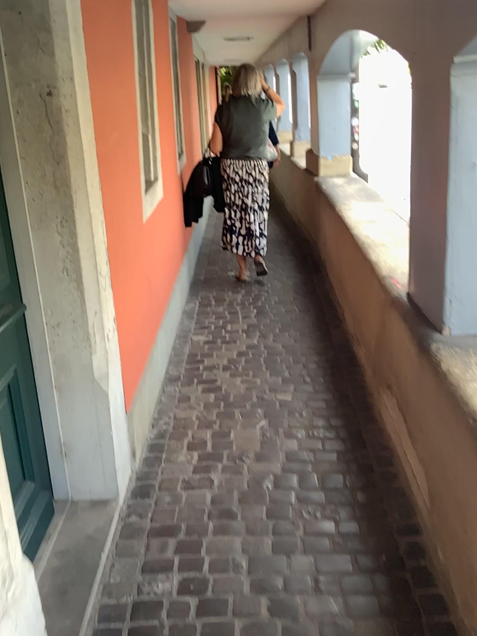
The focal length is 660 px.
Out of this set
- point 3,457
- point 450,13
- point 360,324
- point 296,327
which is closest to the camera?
point 450,13

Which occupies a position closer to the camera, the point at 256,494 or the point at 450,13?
the point at 450,13

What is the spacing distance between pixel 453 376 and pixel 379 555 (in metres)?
0.65

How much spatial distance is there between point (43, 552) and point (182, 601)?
48 cm

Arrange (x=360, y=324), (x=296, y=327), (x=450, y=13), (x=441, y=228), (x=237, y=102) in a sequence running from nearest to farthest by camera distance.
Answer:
(x=450, y=13), (x=441, y=228), (x=360, y=324), (x=296, y=327), (x=237, y=102)

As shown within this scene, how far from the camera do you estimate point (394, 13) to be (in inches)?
97.9

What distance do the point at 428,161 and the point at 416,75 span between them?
31 cm

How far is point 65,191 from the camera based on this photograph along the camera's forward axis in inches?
80.4

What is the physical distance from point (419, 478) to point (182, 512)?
33.7 inches

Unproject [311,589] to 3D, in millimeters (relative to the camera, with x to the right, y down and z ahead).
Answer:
(221, 818, 2004)

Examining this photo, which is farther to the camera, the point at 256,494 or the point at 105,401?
the point at 256,494

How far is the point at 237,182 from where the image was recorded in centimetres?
494

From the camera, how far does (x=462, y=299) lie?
209cm

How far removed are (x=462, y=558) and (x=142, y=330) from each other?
1.57 m

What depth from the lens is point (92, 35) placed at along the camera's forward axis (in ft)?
7.29

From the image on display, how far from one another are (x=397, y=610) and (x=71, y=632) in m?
0.92

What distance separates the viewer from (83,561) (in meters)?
2.14

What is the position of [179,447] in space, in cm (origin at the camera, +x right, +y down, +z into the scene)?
(-26, 56, 286)

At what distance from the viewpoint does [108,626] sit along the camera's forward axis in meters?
1.90

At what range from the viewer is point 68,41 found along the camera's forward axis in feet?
6.30

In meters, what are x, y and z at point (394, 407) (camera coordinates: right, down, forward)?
(0.63, 0.36, 2.65)

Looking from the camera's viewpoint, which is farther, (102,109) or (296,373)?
(296,373)

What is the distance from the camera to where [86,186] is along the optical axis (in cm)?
207
